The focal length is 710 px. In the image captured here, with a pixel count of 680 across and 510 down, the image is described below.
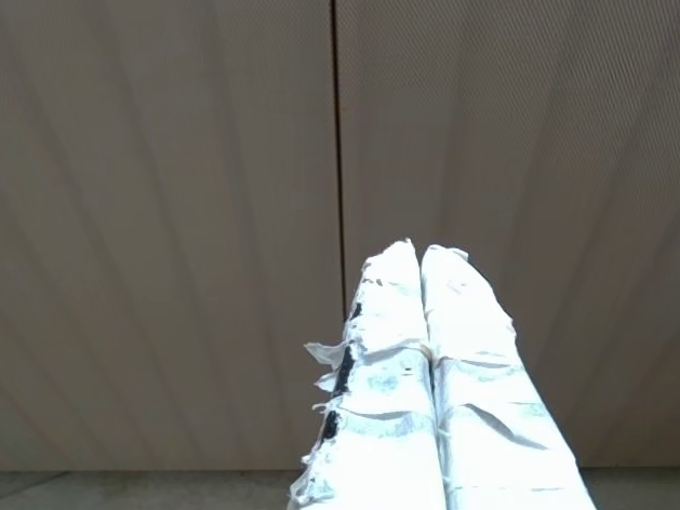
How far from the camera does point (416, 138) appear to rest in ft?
1.185

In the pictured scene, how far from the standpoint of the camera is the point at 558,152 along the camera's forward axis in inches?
14.51

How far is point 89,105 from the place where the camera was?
349mm

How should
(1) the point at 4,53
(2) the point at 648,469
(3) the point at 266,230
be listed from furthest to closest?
(2) the point at 648,469 → (3) the point at 266,230 → (1) the point at 4,53

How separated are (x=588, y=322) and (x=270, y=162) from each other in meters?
0.265

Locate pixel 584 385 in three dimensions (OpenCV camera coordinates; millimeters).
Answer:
(204, 109, 575)

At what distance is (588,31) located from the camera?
1.025 ft

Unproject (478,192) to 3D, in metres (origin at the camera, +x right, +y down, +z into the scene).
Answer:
(0.077, -0.034, 0.392)

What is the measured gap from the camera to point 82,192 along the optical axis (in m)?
0.398

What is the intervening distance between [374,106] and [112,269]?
0.208m

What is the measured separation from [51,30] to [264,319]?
0.237 metres

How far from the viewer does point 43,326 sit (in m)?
0.507

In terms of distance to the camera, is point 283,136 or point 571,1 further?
point 283,136

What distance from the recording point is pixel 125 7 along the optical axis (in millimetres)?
309

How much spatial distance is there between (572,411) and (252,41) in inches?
17.64

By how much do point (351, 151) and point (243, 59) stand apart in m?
0.073

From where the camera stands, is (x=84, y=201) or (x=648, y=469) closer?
(x=84, y=201)

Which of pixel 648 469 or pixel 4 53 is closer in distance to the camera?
pixel 4 53

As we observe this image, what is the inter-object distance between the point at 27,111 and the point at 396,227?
0.665 feet

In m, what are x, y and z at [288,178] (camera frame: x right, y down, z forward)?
(-0.027, -0.040, 0.385)

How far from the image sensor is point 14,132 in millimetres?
365

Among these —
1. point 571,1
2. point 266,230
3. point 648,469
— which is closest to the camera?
point 571,1

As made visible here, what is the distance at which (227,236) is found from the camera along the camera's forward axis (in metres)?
0.423
